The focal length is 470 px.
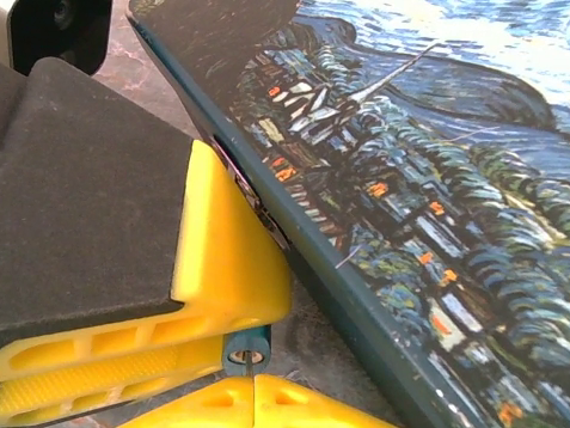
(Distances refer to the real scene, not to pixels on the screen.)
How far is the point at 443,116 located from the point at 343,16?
41 millimetres

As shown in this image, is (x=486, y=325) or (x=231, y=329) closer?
(x=486, y=325)

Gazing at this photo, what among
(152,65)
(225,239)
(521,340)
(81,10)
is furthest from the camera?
(152,65)

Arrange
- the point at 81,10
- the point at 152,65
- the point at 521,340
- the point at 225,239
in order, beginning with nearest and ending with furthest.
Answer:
1. the point at 521,340
2. the point at 225,239
3. the point at 81,10
4. the point at 152,65

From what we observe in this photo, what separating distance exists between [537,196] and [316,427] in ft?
0.160

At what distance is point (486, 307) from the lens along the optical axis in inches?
2.58

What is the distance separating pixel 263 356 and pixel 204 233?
43 millimetres

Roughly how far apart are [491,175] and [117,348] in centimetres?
6.8

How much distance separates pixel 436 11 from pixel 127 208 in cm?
7.8

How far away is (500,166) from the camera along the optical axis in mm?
77

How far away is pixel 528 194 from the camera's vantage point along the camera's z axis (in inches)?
2.88

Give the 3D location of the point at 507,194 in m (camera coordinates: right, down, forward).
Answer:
(0.034, -0.003, 0.074)

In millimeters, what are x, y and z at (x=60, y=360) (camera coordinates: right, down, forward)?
(-37, 24, 74)

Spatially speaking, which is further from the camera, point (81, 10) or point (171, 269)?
point (81, 10)

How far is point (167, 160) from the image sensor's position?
8.5 cm

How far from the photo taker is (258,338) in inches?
4.06

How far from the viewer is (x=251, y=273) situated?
0.091 meters

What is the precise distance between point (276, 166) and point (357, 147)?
1.6cm

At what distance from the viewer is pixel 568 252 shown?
0.220 ft

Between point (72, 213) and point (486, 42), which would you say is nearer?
point (72, 213)

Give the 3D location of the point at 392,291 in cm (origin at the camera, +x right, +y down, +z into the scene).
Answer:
(1.6, 1.1, 7.0)

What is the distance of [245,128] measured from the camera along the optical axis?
0.098 metres

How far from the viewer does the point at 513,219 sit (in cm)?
7.2
